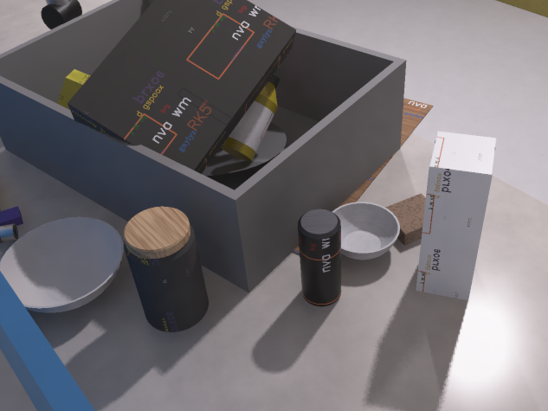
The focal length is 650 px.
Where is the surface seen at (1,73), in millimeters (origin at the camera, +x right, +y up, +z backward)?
(-474, 229, -1117)

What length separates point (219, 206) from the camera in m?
0.811

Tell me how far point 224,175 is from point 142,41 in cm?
26.6

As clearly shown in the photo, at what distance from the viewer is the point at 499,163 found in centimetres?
215.7

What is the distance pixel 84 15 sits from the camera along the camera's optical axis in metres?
1.213

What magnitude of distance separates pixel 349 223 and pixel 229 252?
0.201m

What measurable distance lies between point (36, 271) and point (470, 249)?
60.4 cm

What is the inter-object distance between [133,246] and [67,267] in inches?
9.49

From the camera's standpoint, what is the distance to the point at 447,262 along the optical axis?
2.692 feet

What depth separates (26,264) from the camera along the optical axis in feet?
3.059

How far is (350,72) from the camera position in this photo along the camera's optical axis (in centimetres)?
106.9

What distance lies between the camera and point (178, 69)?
3.025 ft

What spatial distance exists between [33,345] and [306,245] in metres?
0.405

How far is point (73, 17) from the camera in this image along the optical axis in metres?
1.356

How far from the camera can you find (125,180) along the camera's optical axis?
942mm

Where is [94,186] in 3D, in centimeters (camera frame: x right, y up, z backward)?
(-28.6, 3.0, -102.7)

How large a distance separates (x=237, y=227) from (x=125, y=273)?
222 millimetres

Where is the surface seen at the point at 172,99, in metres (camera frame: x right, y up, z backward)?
(-0.143, 0.150, -0.907)
